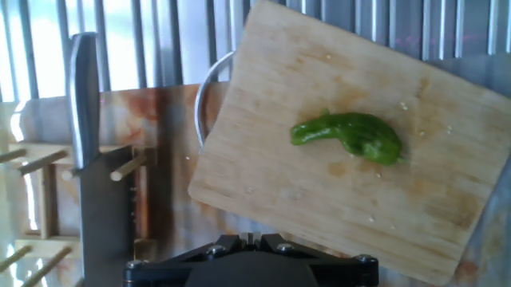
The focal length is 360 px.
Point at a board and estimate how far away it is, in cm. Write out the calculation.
Position in the image: (396, 212)
Edges: (225, 98), (490, 193)
Apparent size = sqrt((490 - 225)^2 + (193 - 98)^2) = 282 px
Real size ≈ 33.0 cm
Distance = focal length * real size / apparent size = 360 * 33.0 / 282 = 42.1 cm
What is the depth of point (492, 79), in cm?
42.3
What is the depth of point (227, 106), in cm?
39.9
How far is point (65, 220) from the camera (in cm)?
42.6
